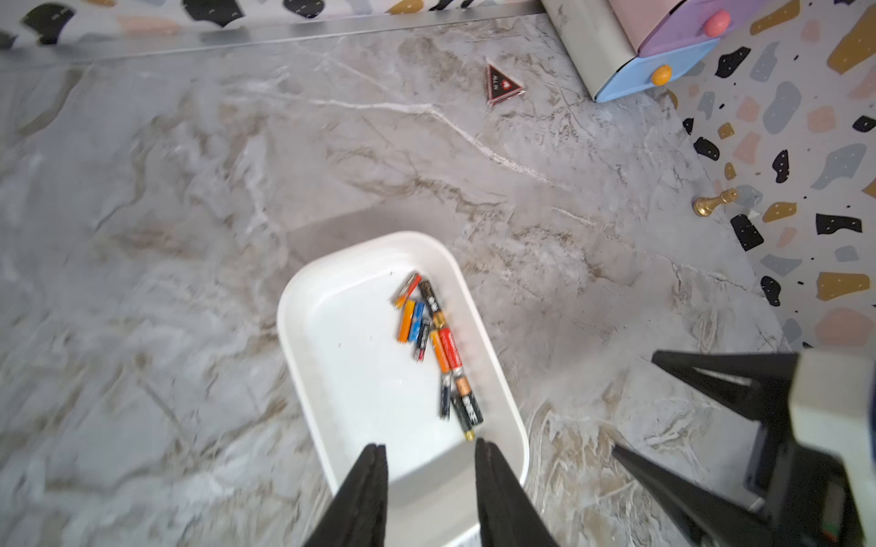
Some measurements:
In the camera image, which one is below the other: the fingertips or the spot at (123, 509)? the spot at (123, 509)
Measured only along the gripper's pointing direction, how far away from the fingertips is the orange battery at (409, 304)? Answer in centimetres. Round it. 22
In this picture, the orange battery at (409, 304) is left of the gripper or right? left
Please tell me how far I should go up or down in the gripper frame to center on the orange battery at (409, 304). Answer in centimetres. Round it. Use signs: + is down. 8
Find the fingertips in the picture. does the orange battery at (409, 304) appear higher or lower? higher
